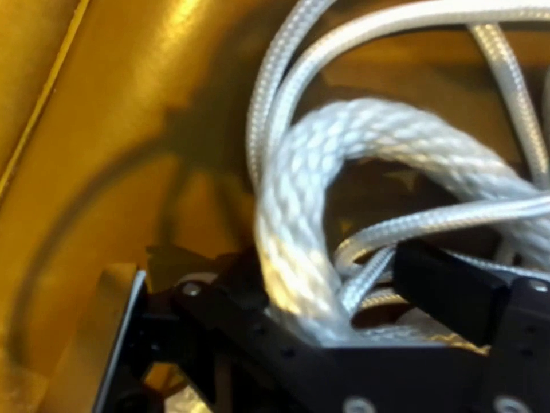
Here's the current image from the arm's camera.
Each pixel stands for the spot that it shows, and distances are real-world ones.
* **point (334, 244) → point (535, 34) length:** 9.2 centimetres
* **point (82, 69) observed depth:** 13.7 centimetres
* **point (334, 244) z-depth:** 15.1 centimetres
* **est. distance point (425, 58) to point (69, 318):** 15.5 centimetres
